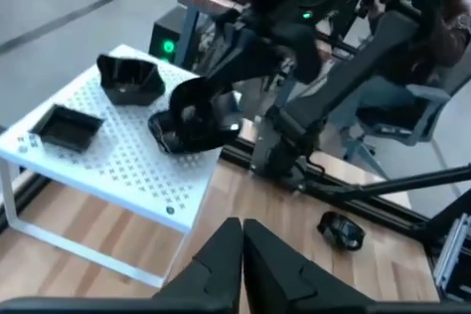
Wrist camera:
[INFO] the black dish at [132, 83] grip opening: 0.085m.
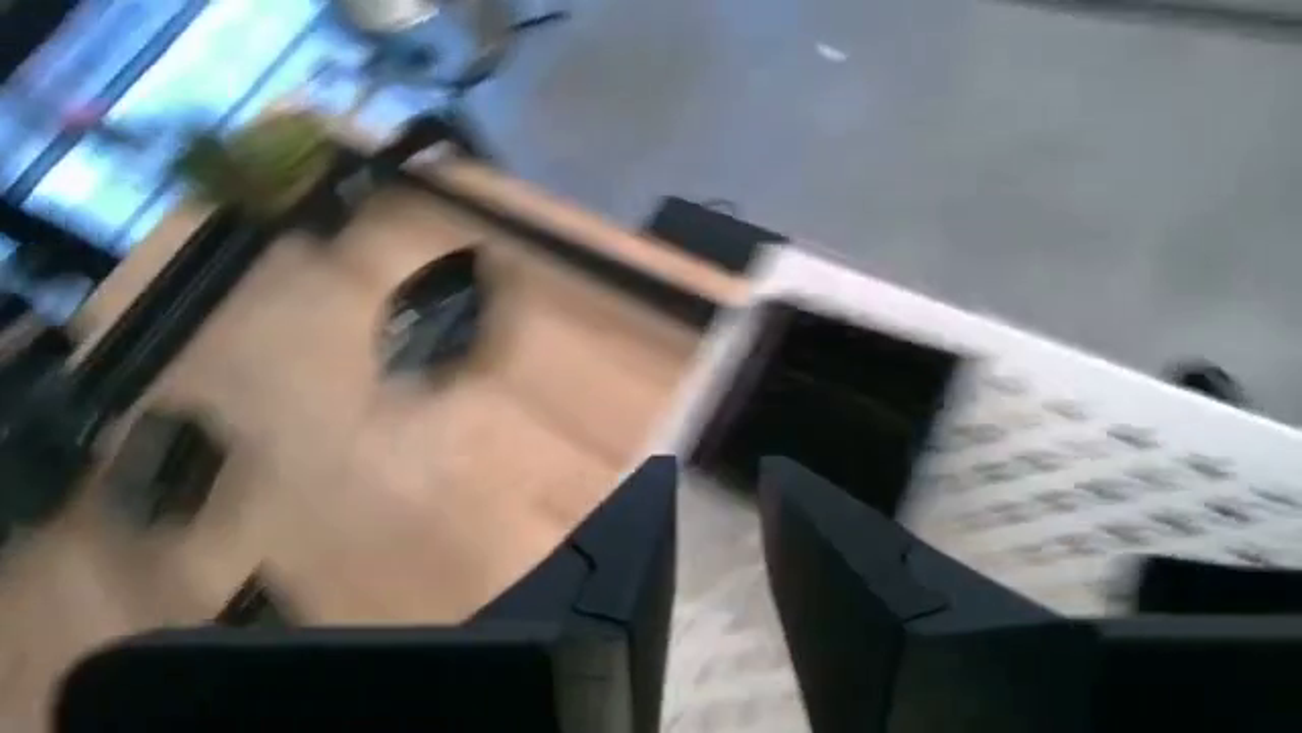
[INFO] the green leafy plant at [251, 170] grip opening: 0.069m.
